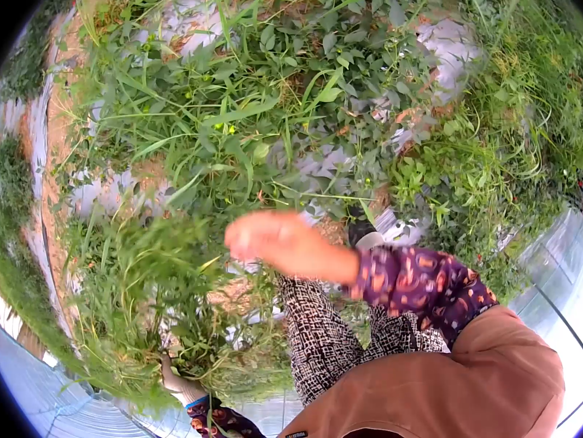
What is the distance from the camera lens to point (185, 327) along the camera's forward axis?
17.48 inches

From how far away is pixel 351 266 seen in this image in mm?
264

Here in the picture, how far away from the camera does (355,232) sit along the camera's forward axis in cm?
89.1

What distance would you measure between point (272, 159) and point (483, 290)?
722 millimetres

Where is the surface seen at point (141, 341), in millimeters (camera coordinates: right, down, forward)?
(-342, 271, 362)

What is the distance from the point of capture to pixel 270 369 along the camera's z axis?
5.304ft

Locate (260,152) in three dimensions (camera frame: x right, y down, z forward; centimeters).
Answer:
(-6.9, -14.2, 46.6)

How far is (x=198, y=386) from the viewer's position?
36.7cm

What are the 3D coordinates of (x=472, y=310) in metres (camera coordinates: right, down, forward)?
(0.218, 0.112, 0.190)

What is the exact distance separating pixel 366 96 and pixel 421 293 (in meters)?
0.608

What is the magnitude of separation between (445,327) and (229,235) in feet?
1.002

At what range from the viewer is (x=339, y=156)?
0.759 meters

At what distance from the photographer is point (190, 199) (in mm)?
443

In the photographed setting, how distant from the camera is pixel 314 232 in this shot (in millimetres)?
248

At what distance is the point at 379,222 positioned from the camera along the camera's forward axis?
1000 millimetres

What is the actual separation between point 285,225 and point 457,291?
9.68 inches
